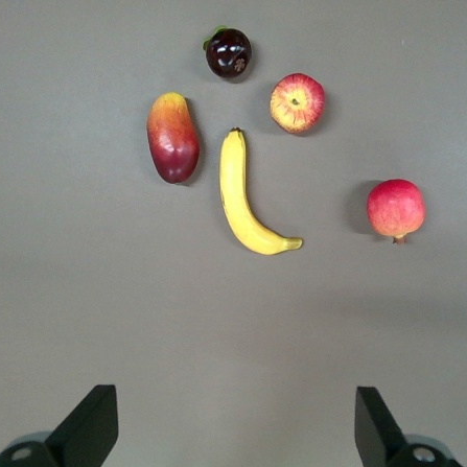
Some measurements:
Suppose someone rolled the banana directly at the pomegranate. Would it head toward the right or left of the photo?
Options: right | left
Answer: right
In a Cartesian frame with y pointing up over the image, would subtracting the y of the pomegranate from the y of the apple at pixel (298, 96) give a negative or positive number?
Options: positive | negative
Answer: positive
With a barrier placed midway between the apple and the pomegranate, which side of it in the image, left or right, would the arm reach to grab the apple?
Options: right | left
Answer: left
In pixel coordinates where y counts downward from the top row, which of the banana or the apple has the smaller y value?
Options: the banana | the apple
Answer: the apple
